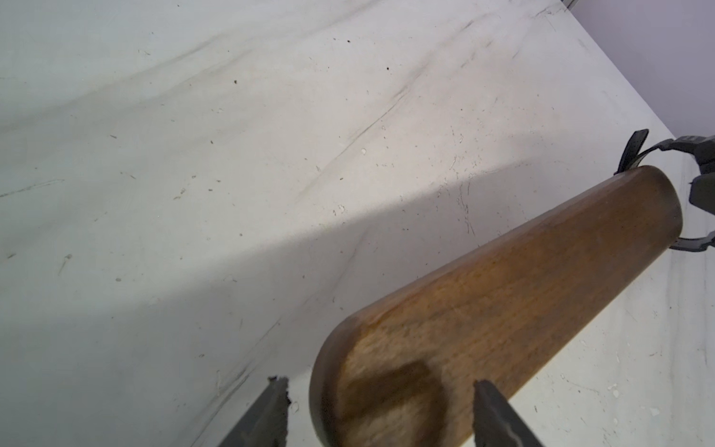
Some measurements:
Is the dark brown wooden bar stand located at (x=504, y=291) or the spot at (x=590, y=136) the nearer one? The dark brown wooden bar stand located at (x=504, y=291) is nearer the lens.
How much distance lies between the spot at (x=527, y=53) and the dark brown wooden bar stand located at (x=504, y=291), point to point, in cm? Just about 42.3 cm.
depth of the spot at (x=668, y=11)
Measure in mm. That's 478 mm.
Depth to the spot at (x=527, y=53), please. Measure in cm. Around 41.8 cm.
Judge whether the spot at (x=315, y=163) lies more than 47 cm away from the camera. No.
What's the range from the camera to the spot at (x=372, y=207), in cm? Estimated at 22.8 cm.
